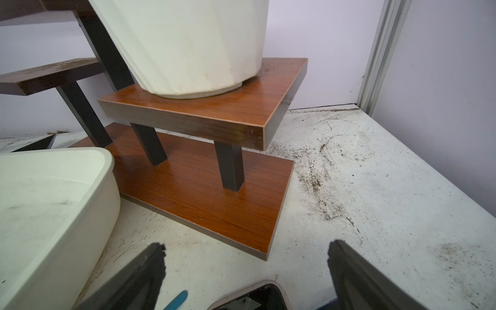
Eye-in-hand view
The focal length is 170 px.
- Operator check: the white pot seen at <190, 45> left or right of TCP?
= left
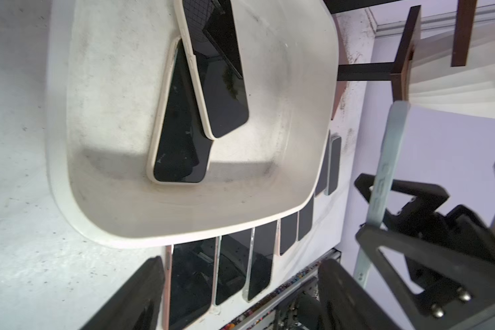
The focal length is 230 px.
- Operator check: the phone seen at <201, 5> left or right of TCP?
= left
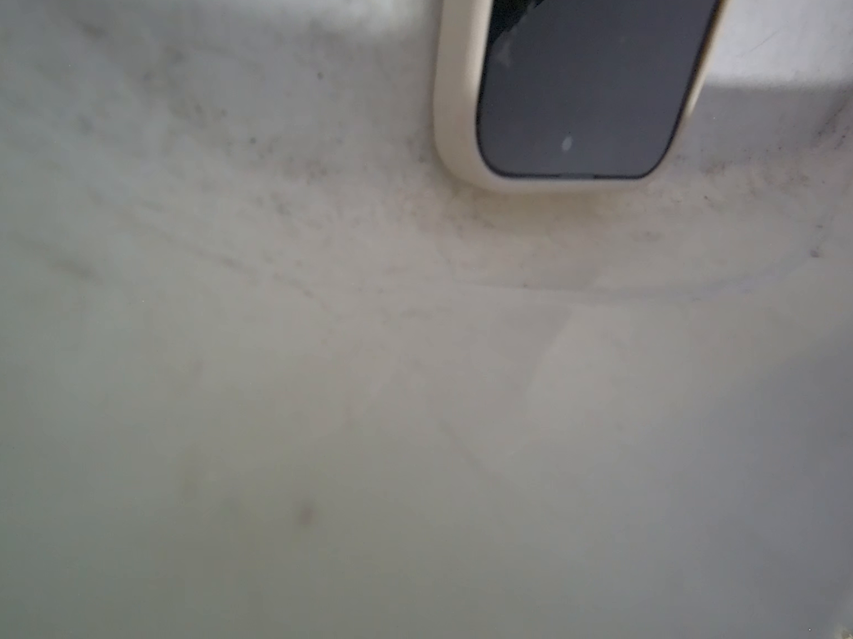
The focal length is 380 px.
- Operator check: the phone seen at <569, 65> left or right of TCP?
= right
